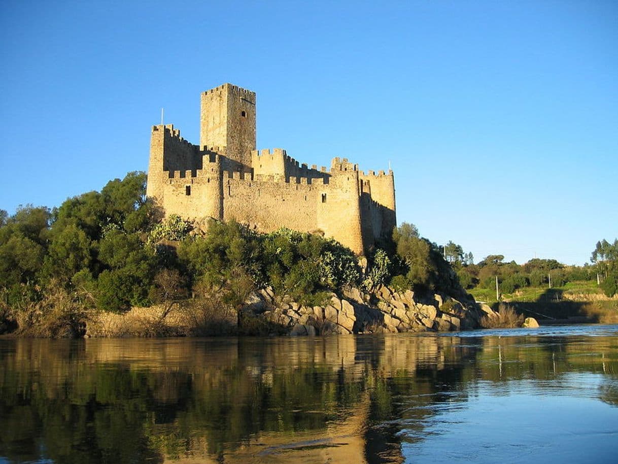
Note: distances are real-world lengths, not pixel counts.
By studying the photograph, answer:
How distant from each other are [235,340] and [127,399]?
19.5 metres

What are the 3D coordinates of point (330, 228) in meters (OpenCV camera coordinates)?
(1.56, -0.24, 45.97)

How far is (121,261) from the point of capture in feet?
123

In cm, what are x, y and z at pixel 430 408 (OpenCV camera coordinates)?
(188, 274, 986)

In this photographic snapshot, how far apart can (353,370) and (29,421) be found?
822 cm

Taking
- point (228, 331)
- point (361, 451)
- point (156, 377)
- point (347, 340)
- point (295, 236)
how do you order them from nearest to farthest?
point (361, 451), point (156, 377), point (347, 340), point (228, 331), point (295, 236)

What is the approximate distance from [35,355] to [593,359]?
17288mm

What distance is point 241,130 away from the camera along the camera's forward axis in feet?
174

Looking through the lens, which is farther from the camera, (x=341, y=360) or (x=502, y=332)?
(x=502, y=332)

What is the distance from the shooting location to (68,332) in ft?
117

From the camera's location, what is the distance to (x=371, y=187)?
2092 inches

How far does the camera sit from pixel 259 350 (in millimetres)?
23438

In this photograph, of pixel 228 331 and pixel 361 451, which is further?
pixel 228 331

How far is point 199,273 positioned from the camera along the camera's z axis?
39.3 metres

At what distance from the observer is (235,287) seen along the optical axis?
1479 inches

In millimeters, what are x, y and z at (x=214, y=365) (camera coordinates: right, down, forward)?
(-2489, 3535, 16812)

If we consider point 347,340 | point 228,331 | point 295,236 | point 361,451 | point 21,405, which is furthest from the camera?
point 295,236

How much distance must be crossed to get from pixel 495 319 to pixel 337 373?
129ft

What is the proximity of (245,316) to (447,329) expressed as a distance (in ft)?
48.9

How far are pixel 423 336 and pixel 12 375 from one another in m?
23.4

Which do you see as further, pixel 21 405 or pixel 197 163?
pixel 197 163

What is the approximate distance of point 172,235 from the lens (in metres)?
42.1

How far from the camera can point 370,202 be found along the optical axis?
4891 cm
